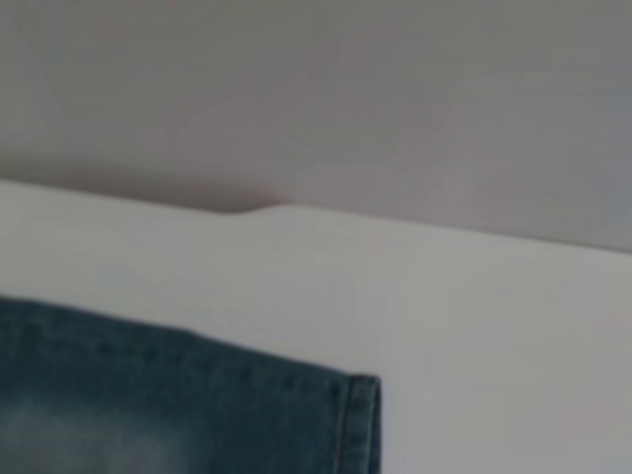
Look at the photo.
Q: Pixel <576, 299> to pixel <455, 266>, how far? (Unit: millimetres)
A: Around 89 mm.
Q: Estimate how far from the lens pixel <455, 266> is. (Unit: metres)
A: Around 0.462 m.
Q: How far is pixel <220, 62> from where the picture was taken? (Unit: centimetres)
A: Around 40.7 cm.
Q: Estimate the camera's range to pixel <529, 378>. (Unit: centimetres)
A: Around 39.5 cm.
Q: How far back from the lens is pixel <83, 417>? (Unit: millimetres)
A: Around 358 mm.
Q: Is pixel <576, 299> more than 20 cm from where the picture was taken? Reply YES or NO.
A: YES.
